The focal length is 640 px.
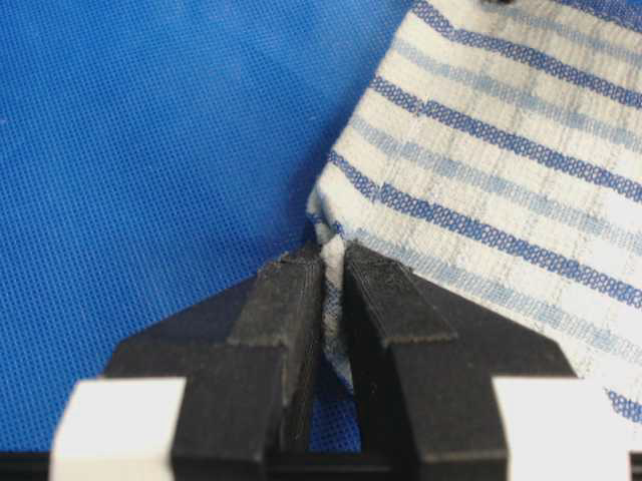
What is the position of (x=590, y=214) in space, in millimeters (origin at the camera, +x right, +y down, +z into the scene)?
(71, -6, 159)

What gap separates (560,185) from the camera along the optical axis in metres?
0.161

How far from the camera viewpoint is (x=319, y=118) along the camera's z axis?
16.3 cm

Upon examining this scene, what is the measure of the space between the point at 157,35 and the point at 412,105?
0.072 m

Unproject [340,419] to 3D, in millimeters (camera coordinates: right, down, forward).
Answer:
(8, 45, 158)

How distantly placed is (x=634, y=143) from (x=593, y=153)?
0.011 meters

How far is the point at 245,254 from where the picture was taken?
157 mm

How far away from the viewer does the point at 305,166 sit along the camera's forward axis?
159 millimetres

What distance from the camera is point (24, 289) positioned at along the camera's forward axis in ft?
0.497

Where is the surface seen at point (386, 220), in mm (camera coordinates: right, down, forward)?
(20, -4, 162)

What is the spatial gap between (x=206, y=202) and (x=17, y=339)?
0.054 metres

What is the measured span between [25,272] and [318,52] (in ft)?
0.305

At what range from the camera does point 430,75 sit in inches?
6.79

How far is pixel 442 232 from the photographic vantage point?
0.159 m

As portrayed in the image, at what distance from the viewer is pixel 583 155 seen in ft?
0.535

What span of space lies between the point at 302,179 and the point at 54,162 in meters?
0.063

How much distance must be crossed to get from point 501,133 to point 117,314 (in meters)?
0.107

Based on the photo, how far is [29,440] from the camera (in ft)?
0.482
